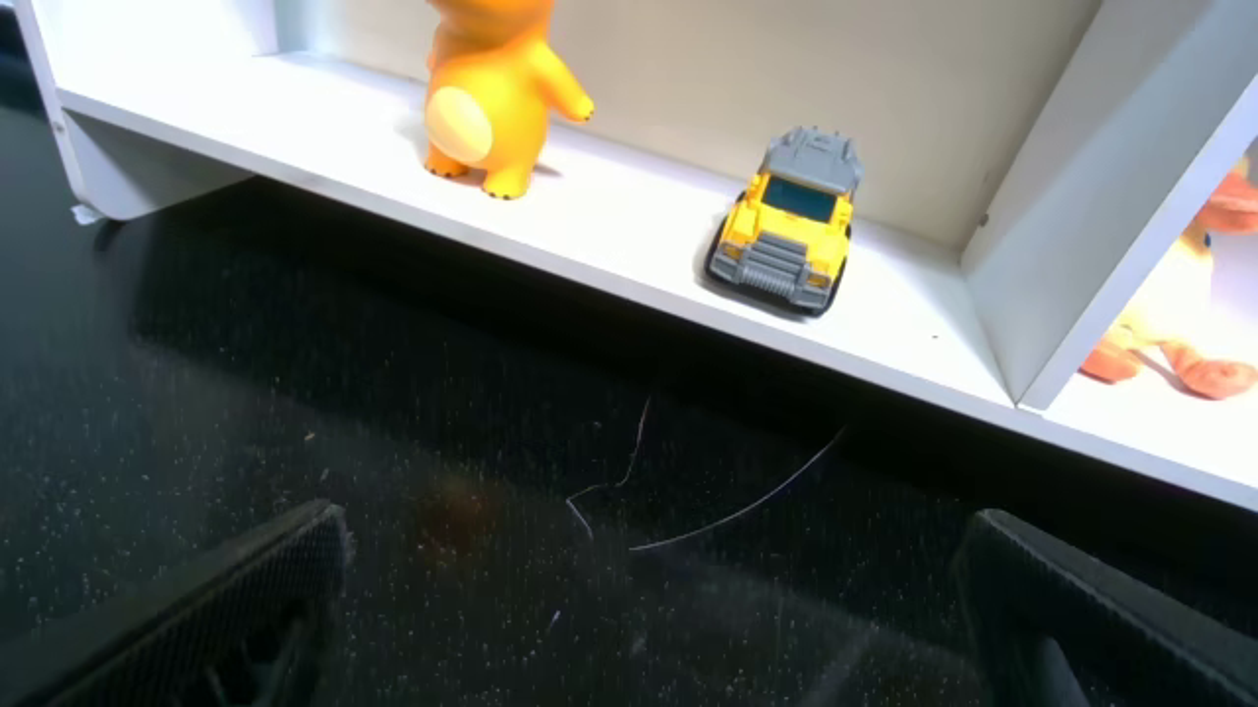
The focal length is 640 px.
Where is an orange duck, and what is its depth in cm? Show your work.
Location: (492, 99)
Edges: (425, 100), (590, 100)
Apparent span = 590 − 425 = 165 px
Physical span ≈ 8.5 cm
Depth = focal length × physical span ÷ apparent span = 640 × 8.5 ÷ 165 = 33.0 cm
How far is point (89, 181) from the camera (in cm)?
39.2
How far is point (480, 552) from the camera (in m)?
0.273
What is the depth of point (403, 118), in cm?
42.0
